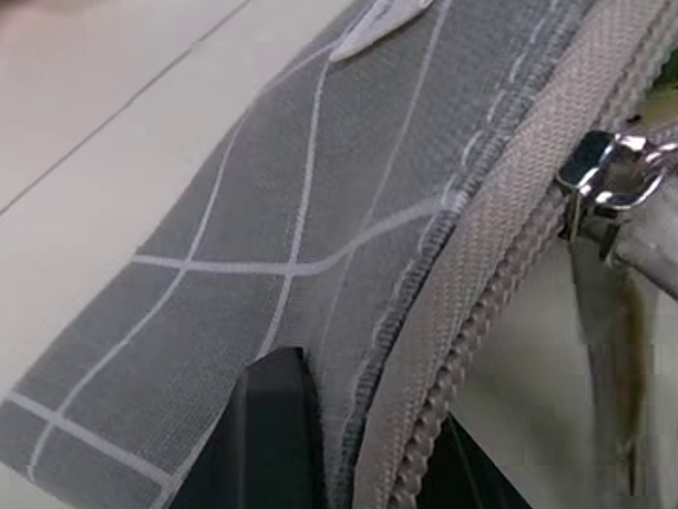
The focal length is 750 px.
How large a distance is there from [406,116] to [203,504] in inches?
2.22

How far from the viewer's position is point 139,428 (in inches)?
4.60

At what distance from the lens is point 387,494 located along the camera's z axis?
63 millimetres

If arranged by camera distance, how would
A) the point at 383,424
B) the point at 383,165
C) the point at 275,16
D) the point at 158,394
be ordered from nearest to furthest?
the point at 383,424 < the point at 383,165 < the point at 158,394 < the point at 275,16

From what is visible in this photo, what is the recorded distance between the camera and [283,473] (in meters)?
0.06

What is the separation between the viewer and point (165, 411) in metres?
0.12

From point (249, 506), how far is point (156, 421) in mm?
60

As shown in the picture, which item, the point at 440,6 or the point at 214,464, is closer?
the point at 214,464

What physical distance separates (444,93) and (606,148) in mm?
25

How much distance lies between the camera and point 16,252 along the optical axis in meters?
0.23

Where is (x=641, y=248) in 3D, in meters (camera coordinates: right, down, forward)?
(0.027, 0.000, 0.071)

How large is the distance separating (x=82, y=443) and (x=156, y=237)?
53 millimetres

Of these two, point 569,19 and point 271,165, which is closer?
point 569,19

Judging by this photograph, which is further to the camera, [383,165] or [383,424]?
[383,165]

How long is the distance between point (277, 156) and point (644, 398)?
7.2 cm

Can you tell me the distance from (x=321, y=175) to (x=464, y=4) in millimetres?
34

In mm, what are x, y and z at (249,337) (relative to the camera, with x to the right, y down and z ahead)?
(-14, 13, 116)

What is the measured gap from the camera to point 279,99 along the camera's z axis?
14.9 cm

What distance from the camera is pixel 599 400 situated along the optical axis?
0.11 metres

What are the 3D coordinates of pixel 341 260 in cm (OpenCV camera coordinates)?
(0.0, 0.1, 9.0)

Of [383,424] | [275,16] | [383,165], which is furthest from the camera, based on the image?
[275,16]

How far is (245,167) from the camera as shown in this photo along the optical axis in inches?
5.73

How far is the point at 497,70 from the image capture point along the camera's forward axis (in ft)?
0.27
